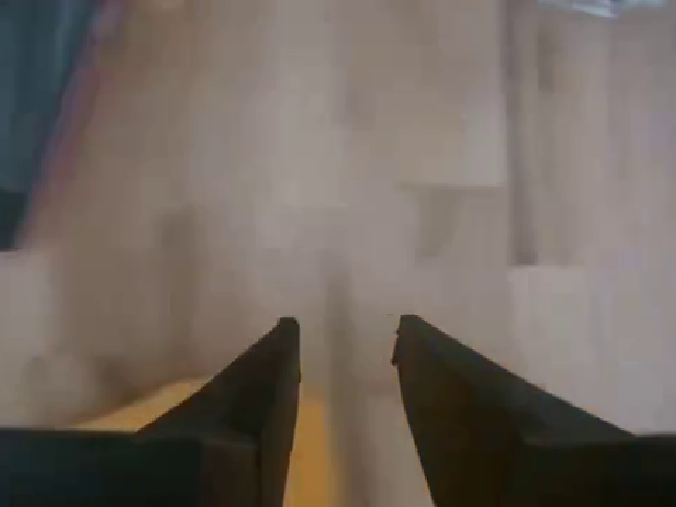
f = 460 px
* **pixel column 485, row 454 depth value:** 0.066 m
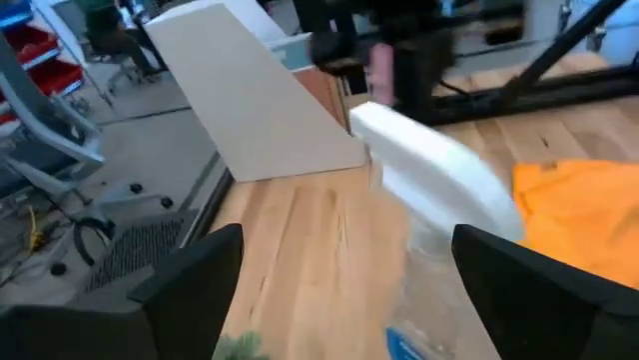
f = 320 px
* **pixel column 509, row 182 depth value:** 0.462 m
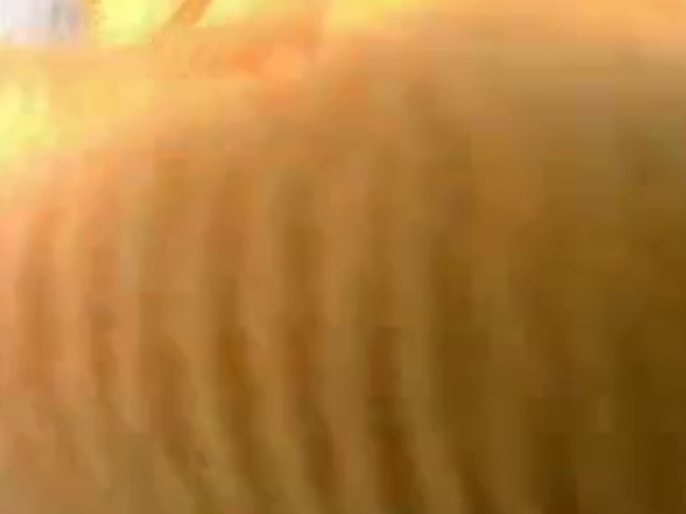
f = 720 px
* **pixel column 111, row 420 depth value:** 0.068 m
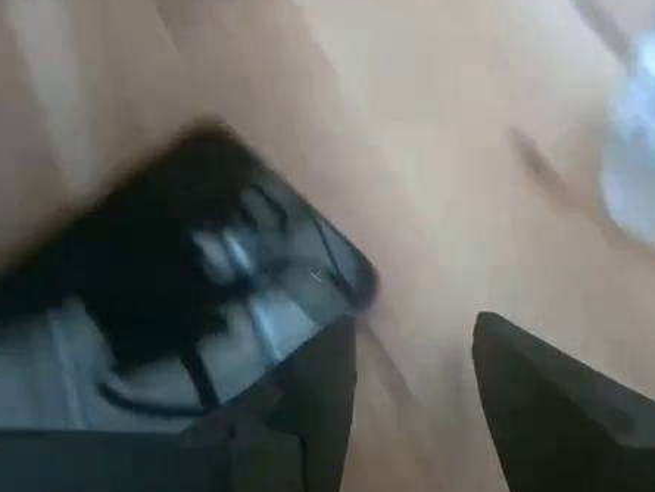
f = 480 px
* **pixel column 39, row 77 depth value:** 0.159 m
